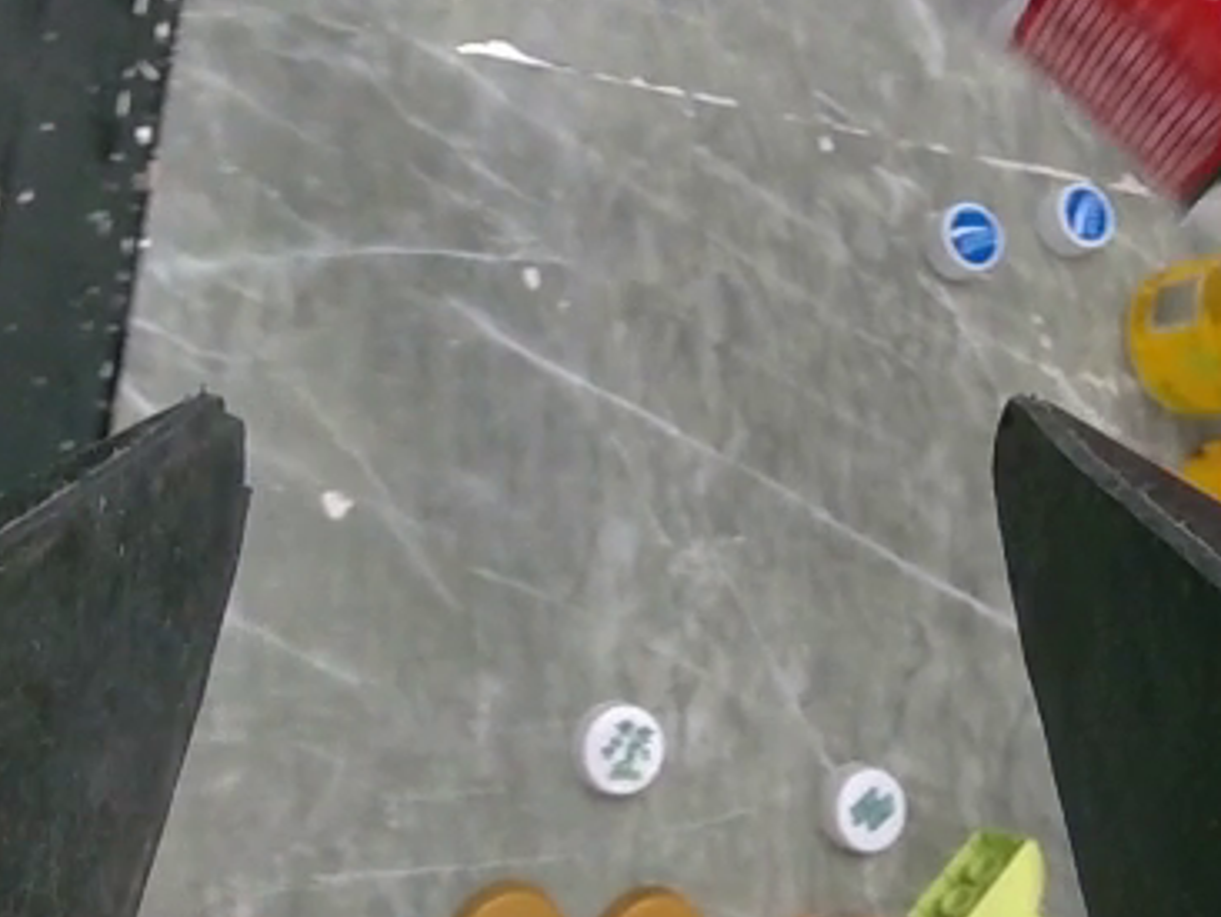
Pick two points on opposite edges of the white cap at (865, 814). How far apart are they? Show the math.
Physical size: about 3.1 cm
Edge pixels: (865, 765), (865, 855)
Size in the image = 855 - 765 = 90 px
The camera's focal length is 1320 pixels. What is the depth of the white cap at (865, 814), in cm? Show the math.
Depth = focal length * physical size / size in the image = 1320 * 3.1 / 90 = 45.5 cm
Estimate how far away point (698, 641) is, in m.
0.474
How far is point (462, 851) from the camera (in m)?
0.427
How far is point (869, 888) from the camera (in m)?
0.476
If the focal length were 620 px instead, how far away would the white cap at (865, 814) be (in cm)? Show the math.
Depth = focal length * physical size / size in the image = 620 * 3.1 / 90 = 21.4 cm
